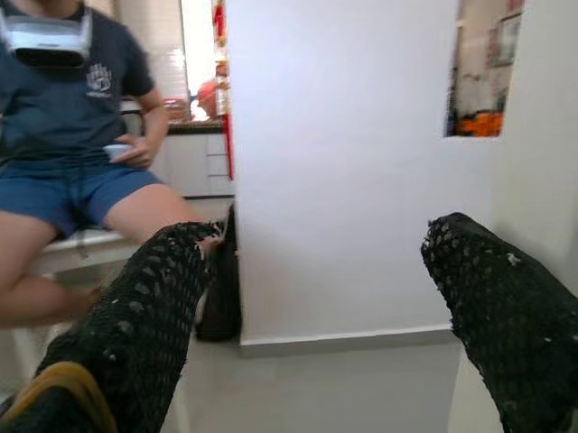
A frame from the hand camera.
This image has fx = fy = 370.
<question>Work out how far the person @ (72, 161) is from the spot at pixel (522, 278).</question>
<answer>approx. 1197 mm</answer>
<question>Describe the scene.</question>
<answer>Two black, textured gripper fingers reach into an indoor room with white walls and a pale grey floor. On the left, a person in a dark T-shirt and blue shorts sits with a white device hanging at their chest. Behind them are white cabinets and some red decorations.</answer>
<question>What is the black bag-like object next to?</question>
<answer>It is on the floor next to the white wall.</answer>
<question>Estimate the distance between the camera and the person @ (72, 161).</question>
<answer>approx. 1052 mm</answer>
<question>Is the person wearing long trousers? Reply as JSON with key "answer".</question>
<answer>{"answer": "no"}</answer>
